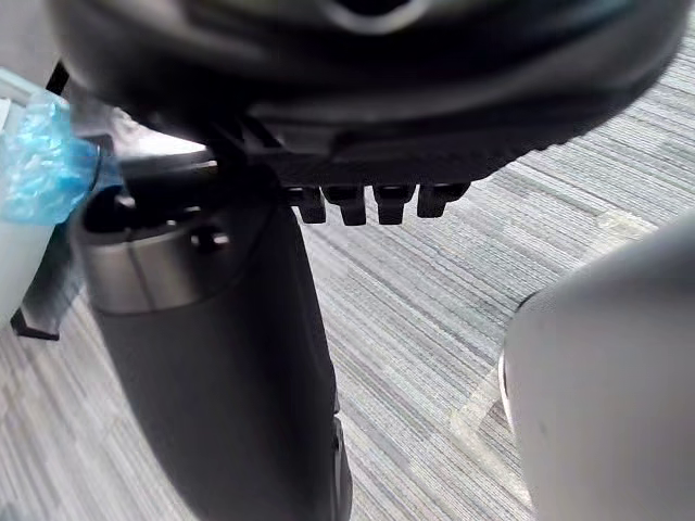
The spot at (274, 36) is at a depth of 41 mm.
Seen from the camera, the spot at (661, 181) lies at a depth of 473 mm.
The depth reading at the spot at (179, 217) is 49 mm.
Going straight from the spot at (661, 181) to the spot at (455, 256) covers 309 mm.
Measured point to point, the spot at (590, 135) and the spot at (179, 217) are 652 mm apart.
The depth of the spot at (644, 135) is 490 mm.
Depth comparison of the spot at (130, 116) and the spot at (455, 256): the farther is the spot at (455, 256).
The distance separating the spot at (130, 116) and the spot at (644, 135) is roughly 671 mm.
